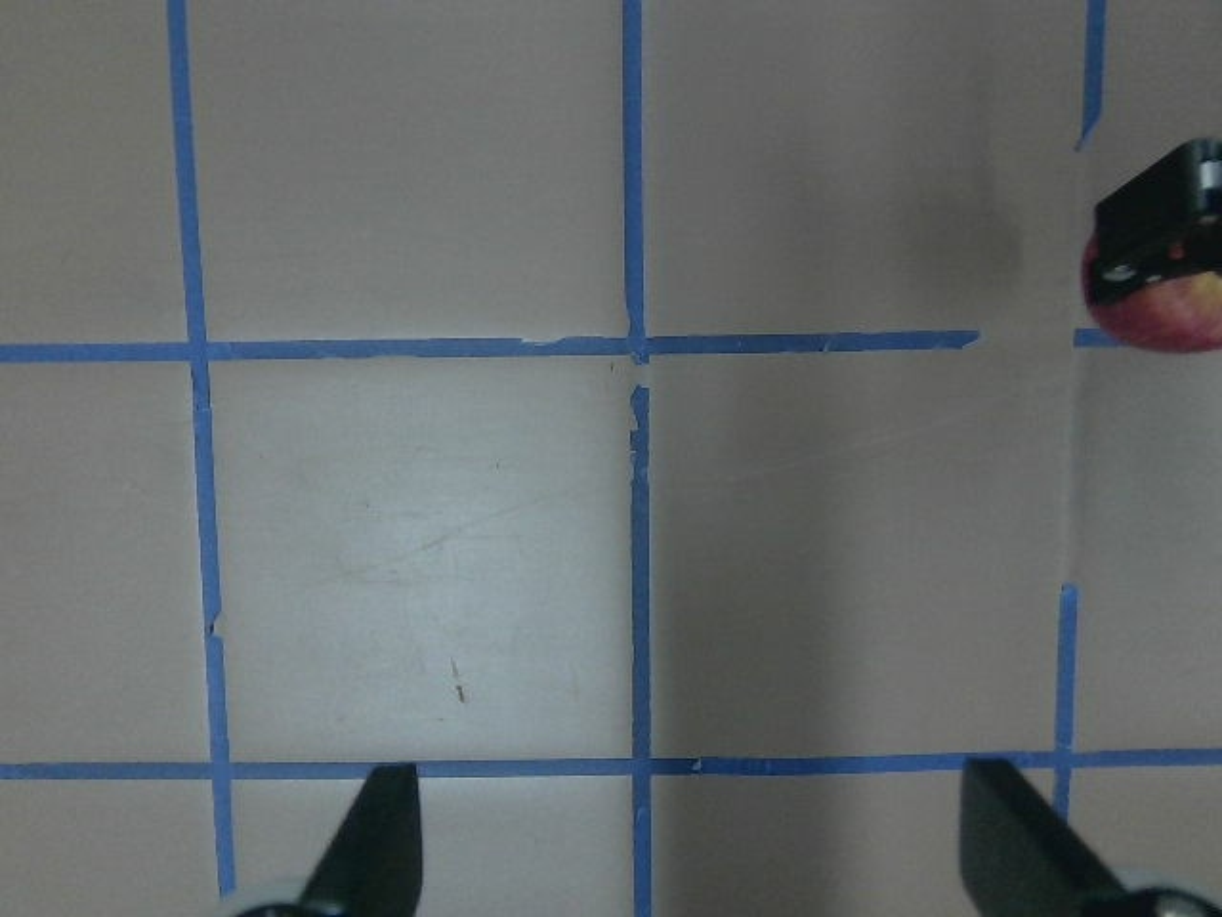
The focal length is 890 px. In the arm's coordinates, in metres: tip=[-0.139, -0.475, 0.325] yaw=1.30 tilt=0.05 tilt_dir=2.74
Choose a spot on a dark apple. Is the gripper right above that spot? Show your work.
Dark apple: at (1173, 316)
Going straight down, the gripper lands at: (639, 529)
Gap right in the picture ≈ 0.232 m
Gap up in the picture ≈ 0.103 m
Picture right, in the arm's axes = (cos(yaw), sin(yaw)) = (cos(1.30), sin(1.30)) = (0.267, 0.964)
Picture up, in the arm's axes = (-sin(yaw), cos(yaw)) = (-0.964, 0.267)
Move = gap right × picture right + gap up × picture up = 0.232 × (0.267, 0.964) + 0.103 × (-0.964, 0.267) = (-0.037, 0.251) m
Goal = tip + move = (-0.139, -0.475) + (-0.037, 0.251) = (-0.176, -0.224) m
Distance to move = √((-0.037)² + 0.251²) = 0.254 m
Lined up (within 0.02 m)? 0.254 ≥ 0.02, so no
